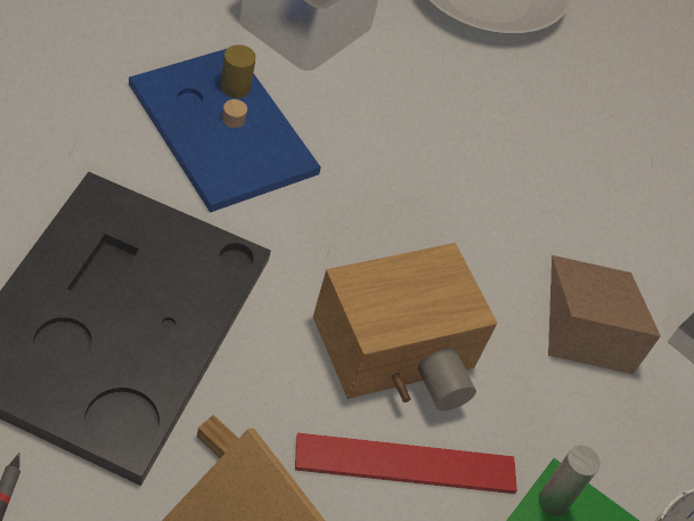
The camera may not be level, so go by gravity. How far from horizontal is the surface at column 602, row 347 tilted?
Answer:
90 degrees
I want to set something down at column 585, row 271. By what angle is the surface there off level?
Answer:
29 degrees
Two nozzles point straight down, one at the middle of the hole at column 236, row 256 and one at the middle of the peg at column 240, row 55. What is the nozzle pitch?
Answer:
188 mm
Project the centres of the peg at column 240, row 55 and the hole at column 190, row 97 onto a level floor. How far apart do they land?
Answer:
43 mm
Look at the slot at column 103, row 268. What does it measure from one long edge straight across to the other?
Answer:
30 mm
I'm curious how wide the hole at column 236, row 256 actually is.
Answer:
27 mm
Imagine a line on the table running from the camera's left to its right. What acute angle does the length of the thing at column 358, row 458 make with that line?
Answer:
1 degree
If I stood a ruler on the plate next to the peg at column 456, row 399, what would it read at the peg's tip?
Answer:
33 mm
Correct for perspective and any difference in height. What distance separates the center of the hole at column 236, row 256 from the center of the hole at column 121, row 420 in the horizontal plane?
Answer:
169 mm
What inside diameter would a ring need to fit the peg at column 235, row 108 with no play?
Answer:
20 mm
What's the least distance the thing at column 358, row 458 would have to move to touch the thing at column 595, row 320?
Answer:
100 mm
